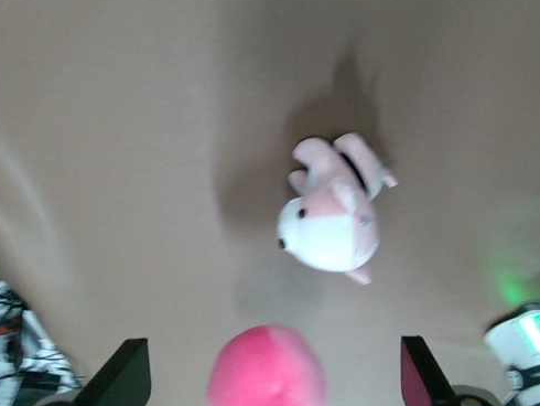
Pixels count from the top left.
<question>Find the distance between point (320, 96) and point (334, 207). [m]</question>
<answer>about 0.144 m</answer>
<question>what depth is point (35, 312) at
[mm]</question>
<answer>about 796 mm</answer>
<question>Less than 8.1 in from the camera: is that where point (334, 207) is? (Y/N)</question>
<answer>N</answer>
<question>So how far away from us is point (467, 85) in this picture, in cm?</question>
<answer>about 50.7 cm</answer>
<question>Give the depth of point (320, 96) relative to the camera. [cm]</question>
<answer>about 50.9 cm</answer>
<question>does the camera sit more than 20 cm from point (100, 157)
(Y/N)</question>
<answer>Y</answer>
